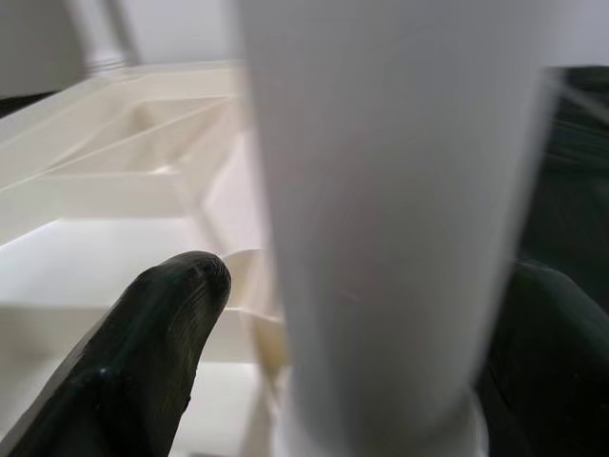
Q: Estimate how far from the lens point column 126, row 321 is.
A: About 6.2 centimetres
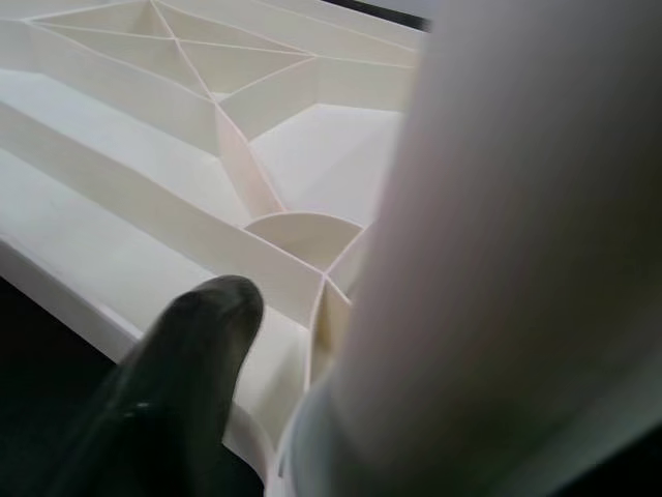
Q: Estimate how far from the lens point column 547, row 327 is.
A: About 7.0 centimetres
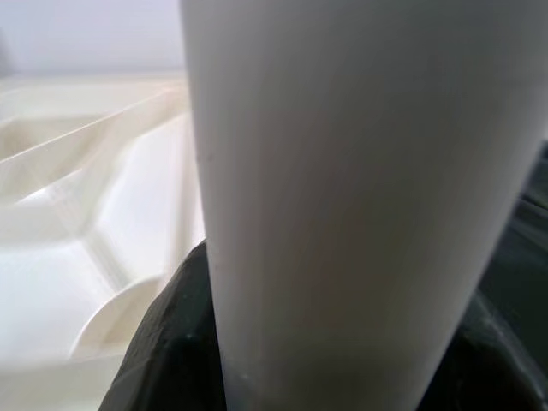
Q: Estimate how far from the lens point column 75, row 149 is.
A: About 27.8 centimetres
